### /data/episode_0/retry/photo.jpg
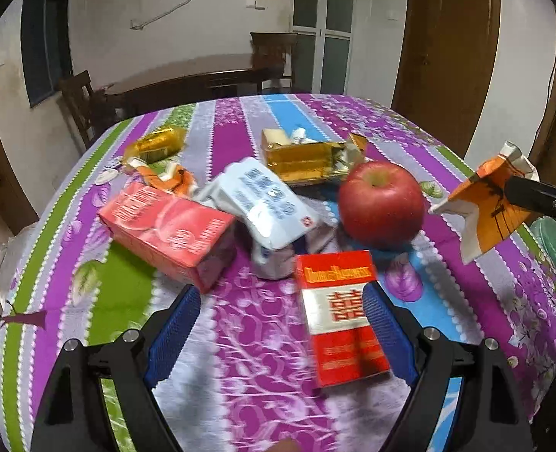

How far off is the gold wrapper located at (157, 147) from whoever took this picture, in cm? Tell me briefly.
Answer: Looks like 29.1 centimeters.
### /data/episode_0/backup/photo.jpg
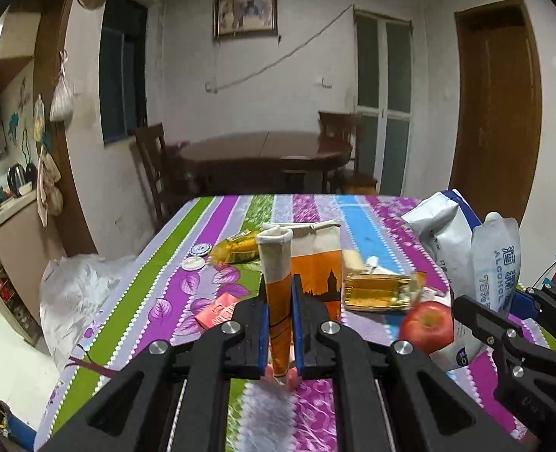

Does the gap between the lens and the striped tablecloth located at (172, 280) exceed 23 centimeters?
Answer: Yes
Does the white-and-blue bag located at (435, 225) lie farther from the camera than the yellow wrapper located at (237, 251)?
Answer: No
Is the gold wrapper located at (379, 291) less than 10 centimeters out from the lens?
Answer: No
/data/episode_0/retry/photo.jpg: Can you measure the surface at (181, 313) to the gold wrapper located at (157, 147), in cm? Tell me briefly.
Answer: About 28.3 centimeters.
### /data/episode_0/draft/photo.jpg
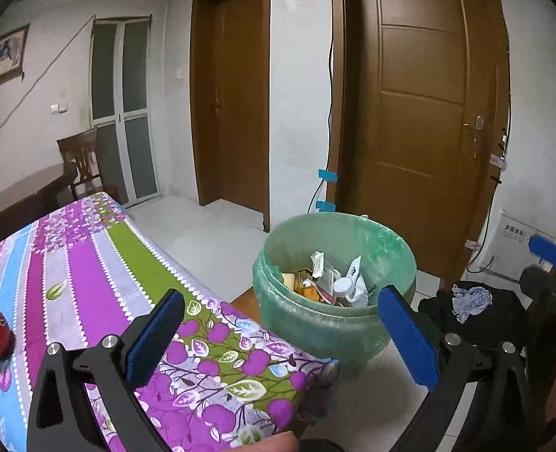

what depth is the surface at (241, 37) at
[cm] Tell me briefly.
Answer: Close to 144.7 centimeters.
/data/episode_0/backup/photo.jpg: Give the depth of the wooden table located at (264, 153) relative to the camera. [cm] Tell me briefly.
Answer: 115.4 centimeters.
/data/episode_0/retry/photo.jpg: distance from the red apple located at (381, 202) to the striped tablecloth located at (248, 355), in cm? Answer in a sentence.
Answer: My estimate is 13.8 centimeters.
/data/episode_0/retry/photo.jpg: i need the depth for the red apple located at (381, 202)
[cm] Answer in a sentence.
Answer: I'd estimate 15.6 centimeters.
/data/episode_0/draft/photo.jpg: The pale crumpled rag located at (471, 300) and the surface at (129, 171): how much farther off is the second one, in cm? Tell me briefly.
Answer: Just about 126.3 centimeters.
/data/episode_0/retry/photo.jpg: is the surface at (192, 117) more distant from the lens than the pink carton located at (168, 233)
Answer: Yes
